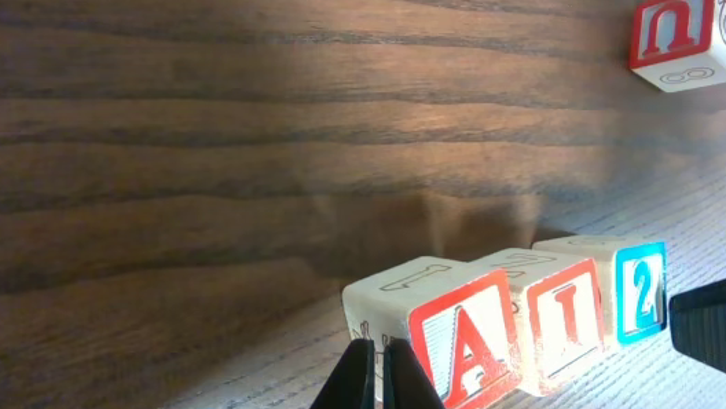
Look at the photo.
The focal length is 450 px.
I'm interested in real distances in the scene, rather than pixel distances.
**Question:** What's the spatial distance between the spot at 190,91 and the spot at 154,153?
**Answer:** 1.6 centimetres

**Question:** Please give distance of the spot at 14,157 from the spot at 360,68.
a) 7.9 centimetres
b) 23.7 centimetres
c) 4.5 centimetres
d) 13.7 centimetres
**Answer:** a) 7.9 centimetres

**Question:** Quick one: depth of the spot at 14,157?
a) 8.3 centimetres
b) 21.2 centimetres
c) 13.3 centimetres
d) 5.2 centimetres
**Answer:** a) 8.3 centimetres

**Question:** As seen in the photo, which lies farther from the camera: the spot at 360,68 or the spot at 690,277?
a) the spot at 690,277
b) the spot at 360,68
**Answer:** a) the spot at 690,277

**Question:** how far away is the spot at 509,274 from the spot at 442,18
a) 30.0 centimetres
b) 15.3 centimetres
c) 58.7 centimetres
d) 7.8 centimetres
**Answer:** d) 7.8 centimetres

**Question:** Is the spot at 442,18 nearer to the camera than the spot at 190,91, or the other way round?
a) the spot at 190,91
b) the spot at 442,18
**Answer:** a) the spot at 190,91

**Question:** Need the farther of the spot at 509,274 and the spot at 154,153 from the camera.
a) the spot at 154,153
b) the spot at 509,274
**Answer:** b) the spot at 509,274

